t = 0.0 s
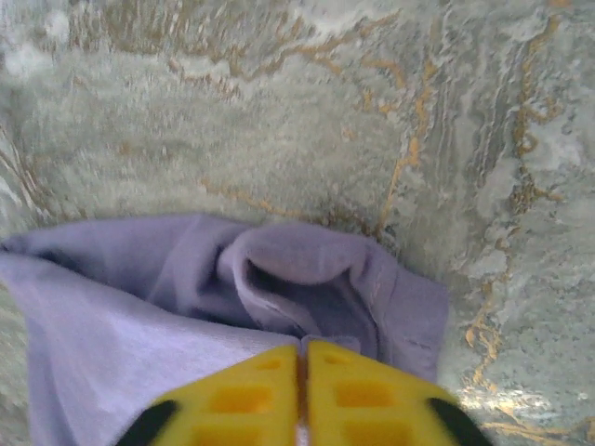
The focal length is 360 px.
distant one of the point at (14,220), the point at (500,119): the point at (14,220)
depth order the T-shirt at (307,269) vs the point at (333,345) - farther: the T-shirt at (307,269)
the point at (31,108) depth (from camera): 185 millimetres
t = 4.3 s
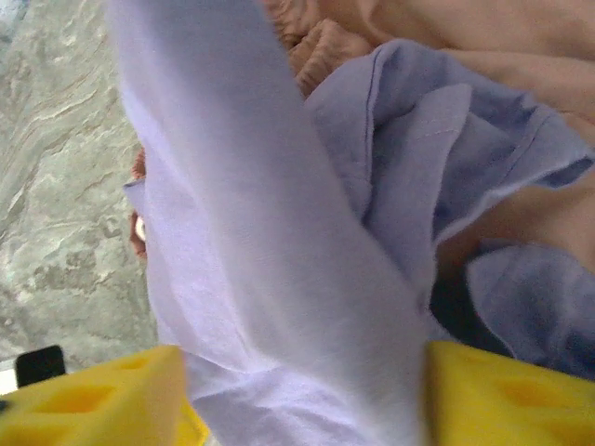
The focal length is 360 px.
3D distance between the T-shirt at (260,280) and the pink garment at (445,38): 126 millimetres
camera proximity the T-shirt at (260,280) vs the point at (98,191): the T-shirt at (260,280)
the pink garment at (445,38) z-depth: 144 millimetres
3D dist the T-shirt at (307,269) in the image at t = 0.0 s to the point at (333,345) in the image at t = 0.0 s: 37 millimetres
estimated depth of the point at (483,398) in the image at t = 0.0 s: 116 millimetres
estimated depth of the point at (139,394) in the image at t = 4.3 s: 73 millimetres
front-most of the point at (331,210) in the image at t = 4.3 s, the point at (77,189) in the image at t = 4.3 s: the point at (331,210) in the image at t = 4.3 s
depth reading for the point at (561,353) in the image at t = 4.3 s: 138 millimetres
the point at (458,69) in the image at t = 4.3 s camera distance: 132 millimetres
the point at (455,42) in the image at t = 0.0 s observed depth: 99 millimetres
